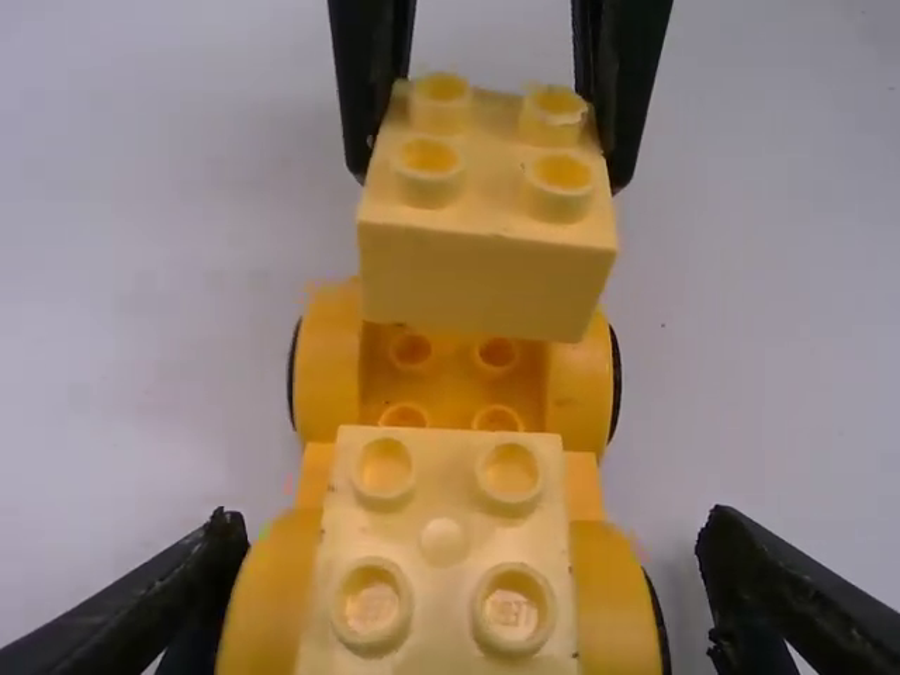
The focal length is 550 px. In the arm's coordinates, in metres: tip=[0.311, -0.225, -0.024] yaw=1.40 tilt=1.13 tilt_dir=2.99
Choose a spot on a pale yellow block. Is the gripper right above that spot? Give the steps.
Pale yellow block: at (443, 540)
Going straight down, the gripper lands at: (464, 542)
Offset right in the picture ≈ -0.002 m
Offset up in the picture ≈ -0.008 m
Picture right, in the arm's axes = (cos(yaw), sin(yaw)) = (cos(1.40), sin(1.40)) = (0.170, 0.985)
Picture up, in the arm's axes = (-sin(yaw), cos(yaw)) = (-0.985, 0.170)
Move = offset right · picture right + offset up · picture up = -0.002 · (0.170, 0.985) + (-0.008) · (-0.985, 0.170) = (0.008, -0.003) m
Target = tip + move = (0.311, -0.225) + (0.008, -0.003) = (0.319, -0.228) m
Length of the move = √(0.008² + (-0.003)²) = 0.009 m
Lined up (within 0.02 m)? 0.009 < 0.02, so yes
